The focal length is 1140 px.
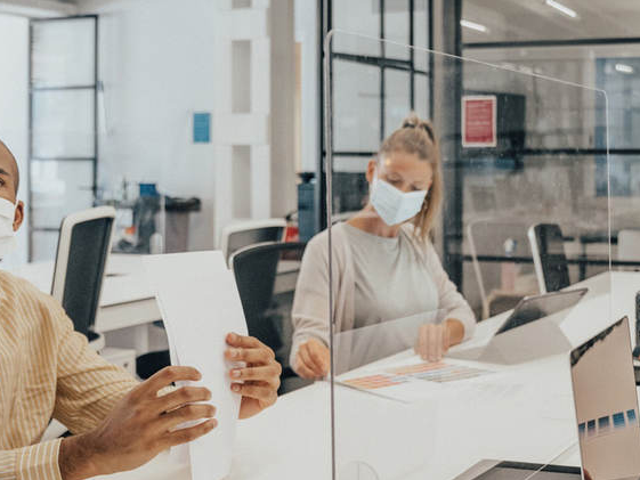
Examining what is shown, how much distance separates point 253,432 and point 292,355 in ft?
0.65

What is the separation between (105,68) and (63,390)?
28.5ft

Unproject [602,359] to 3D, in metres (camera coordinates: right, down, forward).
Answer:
(0.36, 0.15, 1.44)

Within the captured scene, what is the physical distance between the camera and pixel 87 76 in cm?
1036

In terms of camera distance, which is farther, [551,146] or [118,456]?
[551,146]

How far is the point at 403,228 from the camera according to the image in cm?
134

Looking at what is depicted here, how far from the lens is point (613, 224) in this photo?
7.73 ft

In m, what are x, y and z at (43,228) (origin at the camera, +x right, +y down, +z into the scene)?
(-2.51, -0.09, 10.68)

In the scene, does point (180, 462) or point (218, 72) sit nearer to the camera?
point (180, 462)

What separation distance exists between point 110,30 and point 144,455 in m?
9.14

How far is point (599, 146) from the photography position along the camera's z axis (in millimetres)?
1955

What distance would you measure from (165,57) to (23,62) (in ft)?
5.23

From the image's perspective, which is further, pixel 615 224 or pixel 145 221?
pixel 145 221

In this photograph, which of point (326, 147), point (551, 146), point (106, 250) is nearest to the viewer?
point (326, 147)

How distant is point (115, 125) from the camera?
10134mm

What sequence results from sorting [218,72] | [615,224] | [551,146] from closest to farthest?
[551,146]
[615,224]
[218,72]

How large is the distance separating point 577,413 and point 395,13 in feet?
23.7

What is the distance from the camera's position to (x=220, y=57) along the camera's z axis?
7888 mm

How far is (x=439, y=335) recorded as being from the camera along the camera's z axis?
4.73ft

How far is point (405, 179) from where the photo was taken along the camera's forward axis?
4.39ft

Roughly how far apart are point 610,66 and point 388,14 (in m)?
1.98

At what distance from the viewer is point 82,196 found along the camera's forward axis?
407 inches

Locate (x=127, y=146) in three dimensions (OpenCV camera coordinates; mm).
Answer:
(-1653, -798, 10069)
